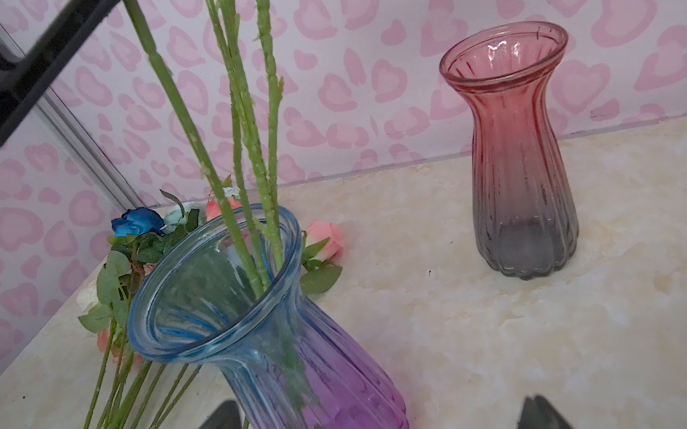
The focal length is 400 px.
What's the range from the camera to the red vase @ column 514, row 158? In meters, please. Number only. 0.327
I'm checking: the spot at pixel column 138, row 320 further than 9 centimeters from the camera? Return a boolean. true
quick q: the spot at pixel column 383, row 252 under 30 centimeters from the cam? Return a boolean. false
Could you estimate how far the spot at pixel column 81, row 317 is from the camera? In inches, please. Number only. 22.7
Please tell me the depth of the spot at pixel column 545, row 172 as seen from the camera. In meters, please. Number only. 0.330
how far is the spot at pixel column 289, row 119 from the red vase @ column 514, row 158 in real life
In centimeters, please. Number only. 44.5
